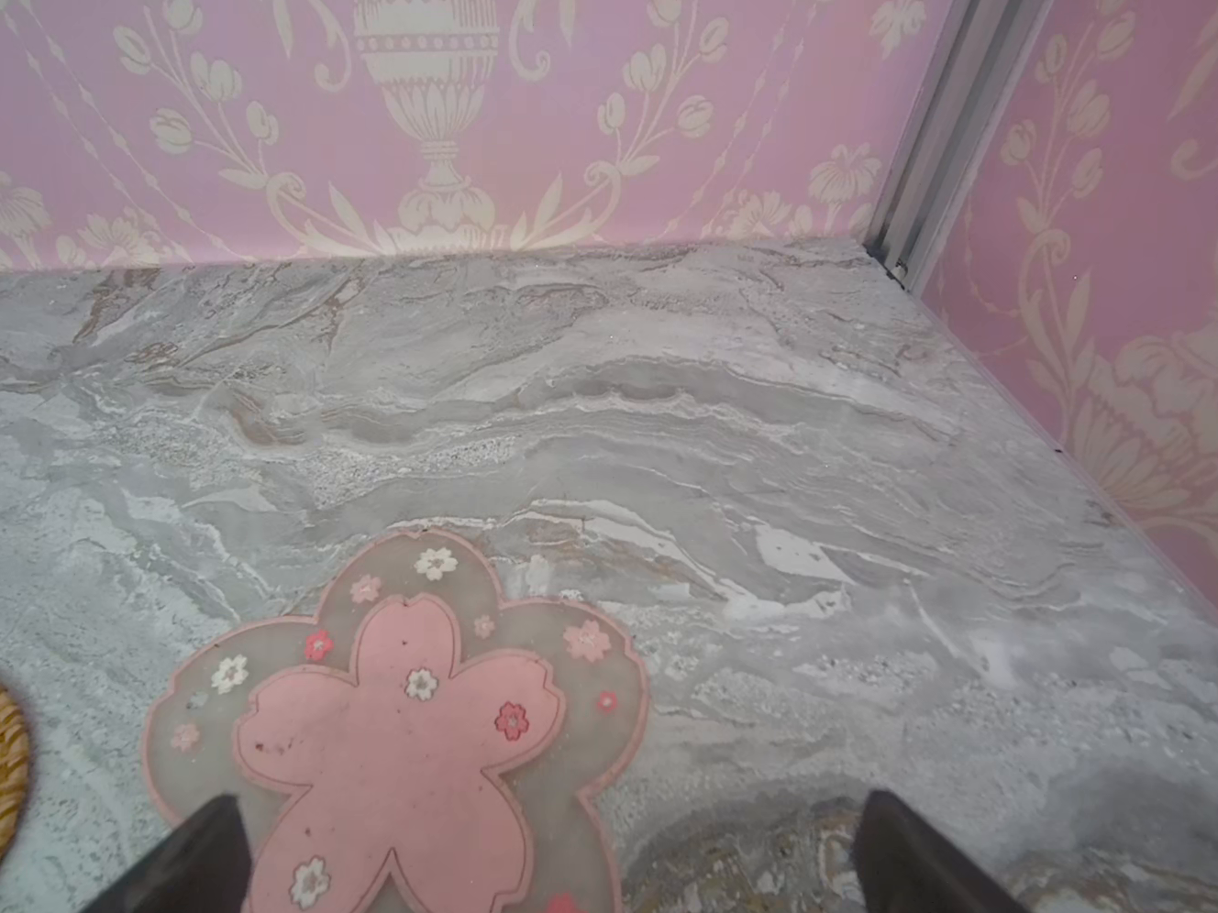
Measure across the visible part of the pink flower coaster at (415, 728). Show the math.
Actual size ≈ 13.2 cm
Edge pixels: (149, 785), (607, 785)
Size in pixels = 607 − 149 = 458 px
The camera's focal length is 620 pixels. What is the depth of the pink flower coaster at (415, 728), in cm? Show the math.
Distance from the camera = focal length × actual size ÷ size in pixels = 620 × 13.2 ÷ 458 = 17.9 cm
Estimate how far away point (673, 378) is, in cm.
31.4
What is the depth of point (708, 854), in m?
0.17
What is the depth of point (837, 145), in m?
0.42
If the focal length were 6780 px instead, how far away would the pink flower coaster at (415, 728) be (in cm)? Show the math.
Distance from the camera = focal length × actual size ÷ size in pixels = 6780 × 13.2 ÷ 458 = 195.4 cm
